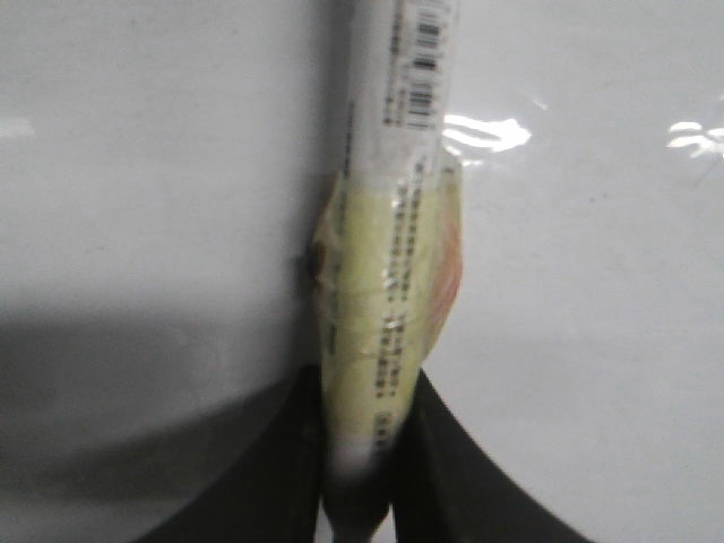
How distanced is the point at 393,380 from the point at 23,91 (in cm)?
8.1

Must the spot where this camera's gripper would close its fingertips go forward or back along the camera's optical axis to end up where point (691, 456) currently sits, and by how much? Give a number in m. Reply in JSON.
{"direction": "forward", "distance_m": 0.023}

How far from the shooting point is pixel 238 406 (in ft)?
0.401

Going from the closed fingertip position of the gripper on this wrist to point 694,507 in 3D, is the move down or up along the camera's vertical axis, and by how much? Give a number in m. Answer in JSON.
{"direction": "down", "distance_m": 0.034}

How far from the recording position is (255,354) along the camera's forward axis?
0.119m

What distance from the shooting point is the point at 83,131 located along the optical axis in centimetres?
10.1

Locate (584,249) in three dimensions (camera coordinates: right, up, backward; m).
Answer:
(0.046, 0.000, -0.118)

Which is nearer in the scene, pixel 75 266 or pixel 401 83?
pixel 401 83

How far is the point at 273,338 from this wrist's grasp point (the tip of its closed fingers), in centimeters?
2.3

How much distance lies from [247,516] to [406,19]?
0.066 metres

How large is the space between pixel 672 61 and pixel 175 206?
9.9 centimetres

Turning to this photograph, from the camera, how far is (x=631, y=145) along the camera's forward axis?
111 millimetres

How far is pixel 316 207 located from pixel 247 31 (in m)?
0.034

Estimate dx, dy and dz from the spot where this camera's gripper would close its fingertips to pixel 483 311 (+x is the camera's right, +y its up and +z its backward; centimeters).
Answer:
(2.6, 2.0, -0.4)

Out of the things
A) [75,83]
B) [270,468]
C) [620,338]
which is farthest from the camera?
[620,338]

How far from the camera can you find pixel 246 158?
106 mm

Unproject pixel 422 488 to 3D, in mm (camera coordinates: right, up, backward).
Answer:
(8, -34, -79)

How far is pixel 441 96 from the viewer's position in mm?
81

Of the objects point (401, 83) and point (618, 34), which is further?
point (618, 34)

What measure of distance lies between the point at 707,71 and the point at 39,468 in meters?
0.160

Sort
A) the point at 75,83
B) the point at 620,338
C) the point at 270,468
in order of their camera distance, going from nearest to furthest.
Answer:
the point at 270,468, the point at 75,83, the point at 620,338

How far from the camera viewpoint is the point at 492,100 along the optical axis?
0.348 feet

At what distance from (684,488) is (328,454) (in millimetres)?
103

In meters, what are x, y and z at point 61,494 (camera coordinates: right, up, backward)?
(-0.067, -0.054, -0.125)

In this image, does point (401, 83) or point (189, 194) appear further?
point (189, 194)

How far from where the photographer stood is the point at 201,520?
64 millimetres

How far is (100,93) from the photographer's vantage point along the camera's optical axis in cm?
10.0
